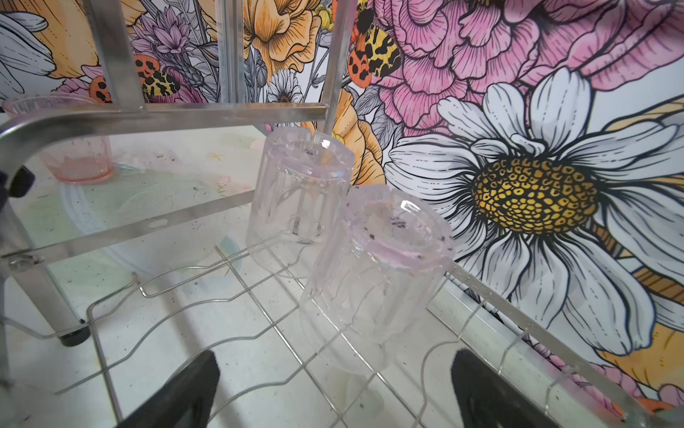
Question: On which side of the gripper's jaws does the translucent pinkish cup at (77,161) appear in the photo, left or right?
Answer: left

Question: Horizontally, does moving the gripper right lead toward the dish rack at (412,388)?
Answer: yes

Question: Vertical direction only, in the image: which way is the translucent pinkish cup at (77,161) from the dish rack at (412,388), up or down?
Answer: up

